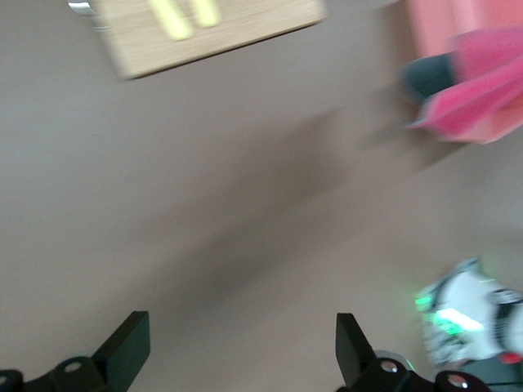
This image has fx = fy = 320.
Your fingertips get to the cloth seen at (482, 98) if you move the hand 10 inches to the right, 6 inches up and 8 inches forward.
